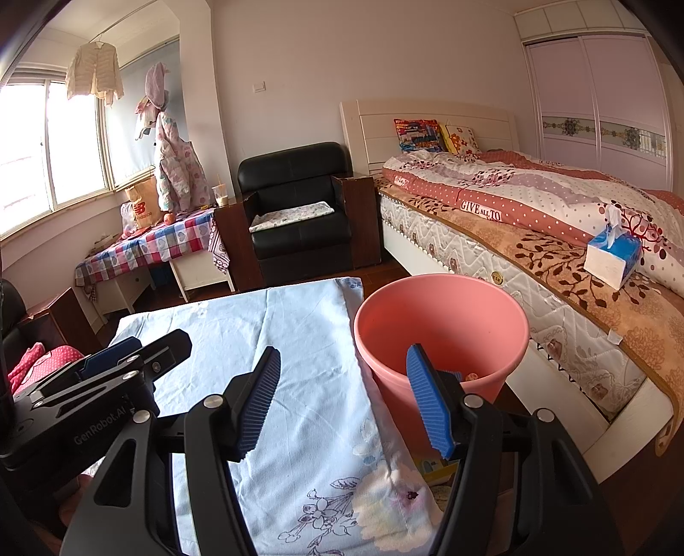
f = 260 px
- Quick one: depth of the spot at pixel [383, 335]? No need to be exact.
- 0.4 m
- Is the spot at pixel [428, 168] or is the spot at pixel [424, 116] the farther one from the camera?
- the spot at pixel [424, 116]
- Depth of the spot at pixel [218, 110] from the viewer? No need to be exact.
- 1.5 m
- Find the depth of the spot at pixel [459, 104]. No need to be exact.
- 1.8 m
